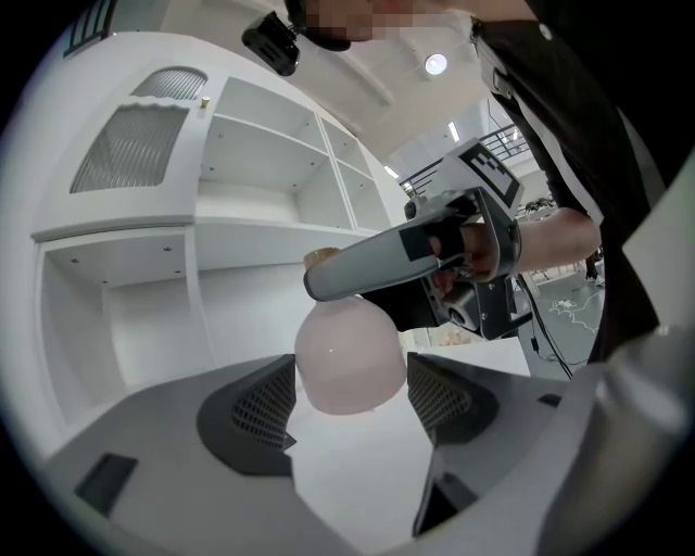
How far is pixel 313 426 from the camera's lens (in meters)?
0.384

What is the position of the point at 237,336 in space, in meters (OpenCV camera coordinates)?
(-0.323, 0.170, 0.401)

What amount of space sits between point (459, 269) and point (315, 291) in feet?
0.365

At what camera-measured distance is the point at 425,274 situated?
0.082m

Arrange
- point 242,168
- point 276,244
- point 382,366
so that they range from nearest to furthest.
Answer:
1. point 382,366
2. point 276,244
3. point 242,168

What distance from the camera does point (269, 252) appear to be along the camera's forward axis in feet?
1.376

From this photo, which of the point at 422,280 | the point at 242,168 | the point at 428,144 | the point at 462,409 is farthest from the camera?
the point at 428,144

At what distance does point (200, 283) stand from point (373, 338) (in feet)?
1.664

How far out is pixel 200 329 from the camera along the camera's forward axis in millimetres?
172

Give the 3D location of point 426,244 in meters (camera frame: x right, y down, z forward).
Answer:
(0.040, -0.017, 0.081)

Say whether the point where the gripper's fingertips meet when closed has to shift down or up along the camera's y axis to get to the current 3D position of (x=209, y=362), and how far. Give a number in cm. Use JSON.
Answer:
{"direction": "down", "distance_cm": 6.4}

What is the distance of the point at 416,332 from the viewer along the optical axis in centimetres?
69.2

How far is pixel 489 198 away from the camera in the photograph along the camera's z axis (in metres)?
0.077

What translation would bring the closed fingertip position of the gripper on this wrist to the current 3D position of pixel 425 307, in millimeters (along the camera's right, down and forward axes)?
(60, -25, 30)

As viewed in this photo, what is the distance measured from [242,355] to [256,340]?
6.1 centimetres

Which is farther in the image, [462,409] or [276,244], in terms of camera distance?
[276,244]

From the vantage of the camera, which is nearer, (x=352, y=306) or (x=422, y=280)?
(x=352, y=306)

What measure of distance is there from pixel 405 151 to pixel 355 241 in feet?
16.756

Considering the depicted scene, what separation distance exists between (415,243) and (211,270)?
1.740ft

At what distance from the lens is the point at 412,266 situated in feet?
0.269

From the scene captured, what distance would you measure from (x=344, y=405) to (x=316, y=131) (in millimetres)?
826

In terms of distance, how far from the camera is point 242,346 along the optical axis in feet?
1.317

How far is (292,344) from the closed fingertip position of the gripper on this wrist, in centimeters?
48.4

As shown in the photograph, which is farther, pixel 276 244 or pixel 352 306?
pixel 276 244

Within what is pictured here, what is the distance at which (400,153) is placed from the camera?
3.993 metres

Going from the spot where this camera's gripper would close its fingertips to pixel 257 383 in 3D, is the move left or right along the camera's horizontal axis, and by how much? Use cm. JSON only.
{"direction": "left", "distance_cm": 4.3}

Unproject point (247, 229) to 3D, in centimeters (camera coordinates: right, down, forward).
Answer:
(-19.4, -8.9, 27.2)
